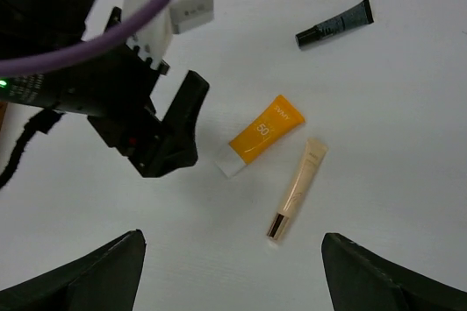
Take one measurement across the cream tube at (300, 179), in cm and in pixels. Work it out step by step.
Real size ≈ 12.7 cm
Opposite edges: (271, 239), (319, 141)
Size in pixels = √((319 - 271)² + (239 - 141)²) = 109 px
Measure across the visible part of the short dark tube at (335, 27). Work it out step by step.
Real size ≈ 9.6 cm
Opposite edges: (299, 46), (371, 10)
Size in pixels = √((371 - 299)² + (46 - 10)²) = 80 px
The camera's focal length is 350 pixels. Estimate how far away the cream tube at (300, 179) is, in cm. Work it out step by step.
Distance = focal length · real size / size in pixels = 350 · 12.7 / 109 = 40.8 cm
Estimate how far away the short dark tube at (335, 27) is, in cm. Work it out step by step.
Distance = focal length · real size / size in pixels = 350 · 9.6 / 80 = 42.0 cm
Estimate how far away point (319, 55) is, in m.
0.431
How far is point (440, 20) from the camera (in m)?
0.407
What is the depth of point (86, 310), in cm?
9.4
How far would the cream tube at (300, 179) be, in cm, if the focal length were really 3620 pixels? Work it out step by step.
Distance = focal length · real size / size in pixels = 3620 · 12.7 / 109 = 421.8 cm
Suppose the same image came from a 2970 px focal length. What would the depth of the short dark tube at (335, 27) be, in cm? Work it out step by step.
Distance = focal length · real size / size in pixels = 2970 · 9.6 / 80 = 356.4 cm
